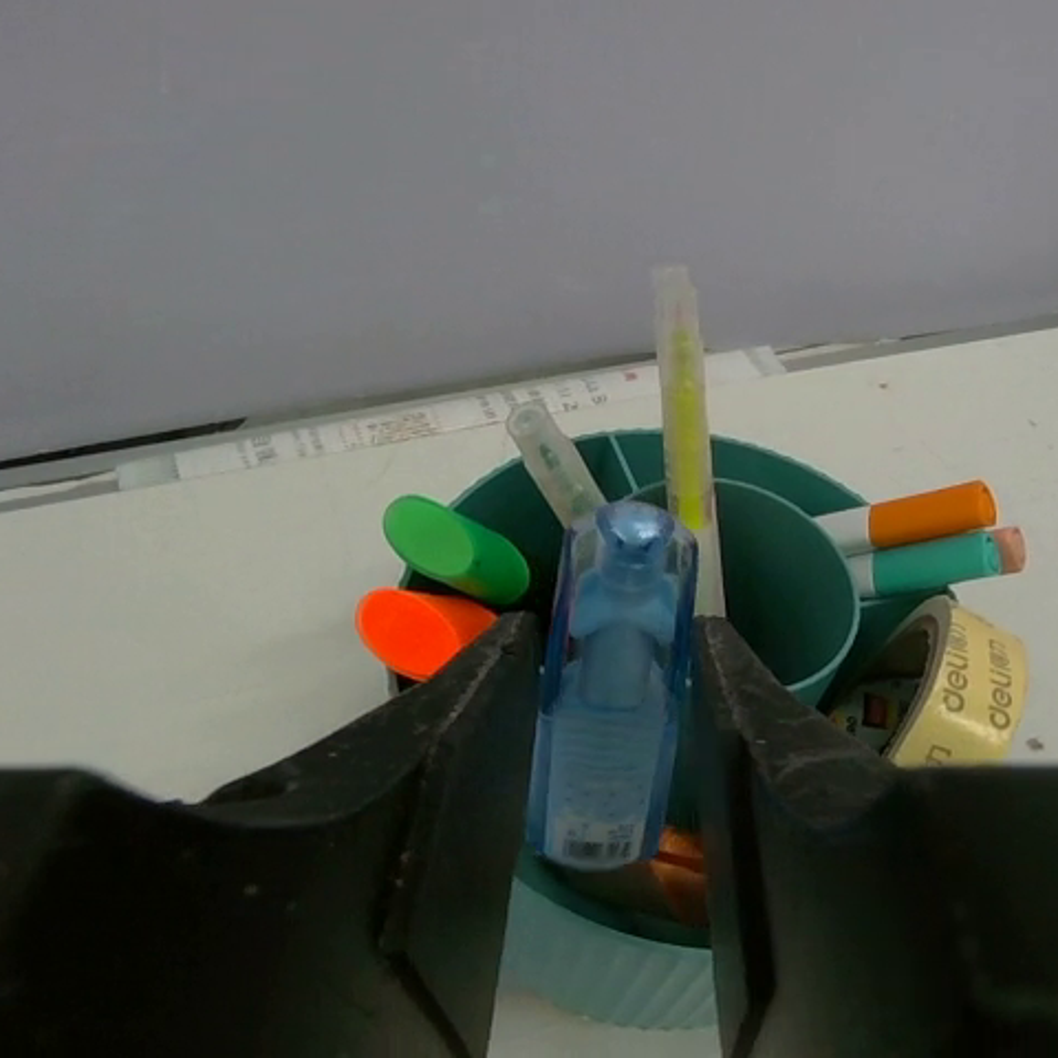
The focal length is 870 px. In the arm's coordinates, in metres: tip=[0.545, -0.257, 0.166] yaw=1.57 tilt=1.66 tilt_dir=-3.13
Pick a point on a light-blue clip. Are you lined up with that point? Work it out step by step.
Light-blue clip: at (611, 664)
Where the gripper would land if it went straight down: (611, 634)
Gap right in the picture: about -0.001 m
Gap up in the picture: about -0.013 m
Picture right, in the arm's axes = (cos(yaw), sin(yaw)) = (cos(1.57), sin(1.57)) = (0.001, 1.000)
Picture up, in the arm's axes = (-sin(yaw), cos(yaw)) = (-1.000, 0.001)
Move = gap right * picture right + gap up * picture up = -0.001 * (0.001, 1.000) + (-0.013) * (-1.000, 0.001) = (0.013, -0.001) m
Target = tip + move = (0.545, -0.257) + (0.013, -0.001) = (0.558, -0.258) m
Length of the move = sqrt(0.013^2 + (-0.001)^2) = 0.013 m
Lined up (within 0.02 m)? 0.013 < 0.02, so yes
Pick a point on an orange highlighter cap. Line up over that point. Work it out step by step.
Orange highlighter cap: at (413, 629)
Where the gripper would land if it went straight down: (611, 634)
Gap right in the picture: about -0.038 m
Gap up in the picture: about 0.020 m
Picture right, in the arm's axes = (cos(yaw), sin(yaw)) = (cos(1.57), sin(1.57)) = (0.001, 1.000)
Picture up, in the arm's axes = (-sin(yaw), cos(yaw)) = (-1.000, 0.001)
Move = gap right * picture right + gap up * picture up = -0.038 * (0.001, 1.000) + 0.020 * (-1.000, 0.001) = (-0.020, -0.038) m
Target = tip + move = (0.545, -0.257) + (-0.020, -0.038) = (0.525, -0.295) m
Length of the move = sqrt((-0.020)^2 + (-0.038)^2) = 0.043 m
Lined up before the move (within 0.02 m)? 0.043 >= 0.02, so no
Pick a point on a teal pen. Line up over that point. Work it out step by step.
Teal pen: at (935, 563)
Where the gripper would land if it went straight down: (611, 634)
Gap right in the picture: about 0.084 m
Gap up in the picture: about 0.054 m
Picture right, in the arm's axes = (cos(yaw), sin(yaw)) = (cos(1.57), sin(1.57)) = (0.001, 1.000)
Picture up, in the arm's axes = (-sin(yaw), cos(yaw)) = (-1.000, 0.001)
Move = gap right * picture right + gap up * picture up = 0.084 * (0.001, 1.000) + 0.054 * (-1.000, 0.001) = (-0.054, 0.084) m
Target = tip + move = (0.545, -0.257) + (-0.054, 0.084) = (0.491, -0.173) m
Length of the move = sqrt((-0.054)^2 + 0.084^2) = 0.100 m
Lined up before the move (within 0.02 m)? 0.100 >= 0.02, so no
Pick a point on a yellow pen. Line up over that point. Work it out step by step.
Yellow pen: at (679, 397)
Where the gripper would land if it went straight down: (611, 634)
Gap right in the picture: about 0.012 m
Gap up in the picture: about 0.057 m
Picture right, in the arm's axes = (cos(yaw), sin(yaw)) = (cos(1.57), sin(1.57)) = (0.001, 1.000)
Picture up, in the arm's axes = (-sin(yaw), cos(yaw)) = (-1.000, 0.001)
Move = gap right * picture right + gap up * picture up = 0.012 * (0.001, 1.000) + 0.057 * (-1.000, 0.001) = (-0.057, 0.012) m
Target = tip + move = (0.545, -0.257) + (-0.057, 0.012) = (0.488, -0.245) m
Length of the move = sqrt((-0.057)^2 + 0.012^2) = 0.058 m
Lined up before the move (within 0.02 m)? 0.058 >= 0.02, so no
